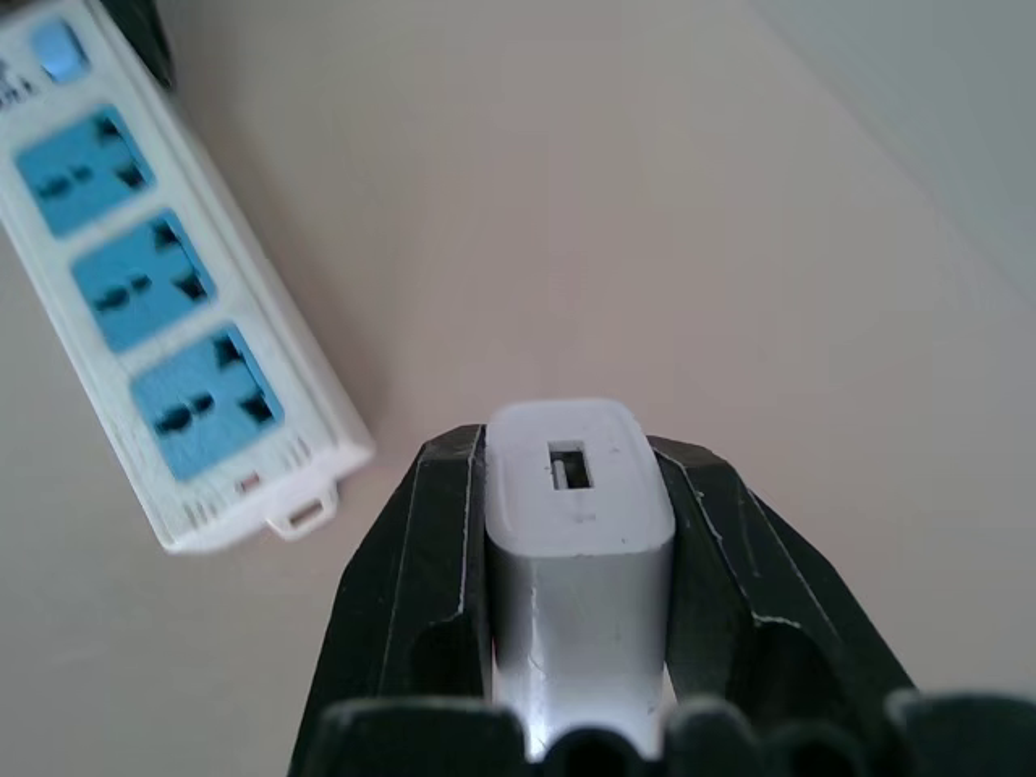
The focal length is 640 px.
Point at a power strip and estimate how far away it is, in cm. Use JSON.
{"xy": [235, 429], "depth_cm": 17.2}
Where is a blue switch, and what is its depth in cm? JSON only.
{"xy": [55, 44], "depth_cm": 19.9}
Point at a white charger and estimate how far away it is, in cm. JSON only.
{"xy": [580, 525], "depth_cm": 7.3}
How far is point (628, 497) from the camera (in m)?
0.08
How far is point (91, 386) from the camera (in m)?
0.18
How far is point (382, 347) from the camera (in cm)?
20.6
